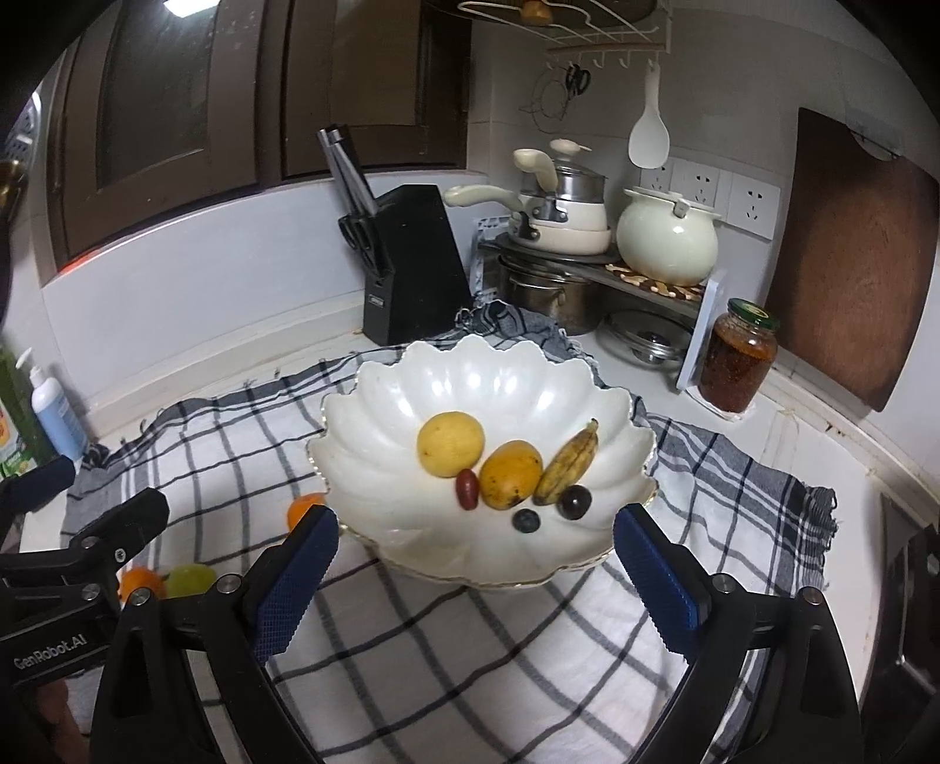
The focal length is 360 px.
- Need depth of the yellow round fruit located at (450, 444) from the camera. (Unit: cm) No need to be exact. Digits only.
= 29
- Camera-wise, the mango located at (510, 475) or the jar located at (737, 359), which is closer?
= mango
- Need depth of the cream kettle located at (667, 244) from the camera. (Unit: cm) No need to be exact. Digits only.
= 41
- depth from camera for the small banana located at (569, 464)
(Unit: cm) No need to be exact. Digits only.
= 30
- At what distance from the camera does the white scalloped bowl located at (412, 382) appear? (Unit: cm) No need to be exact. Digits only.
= 38
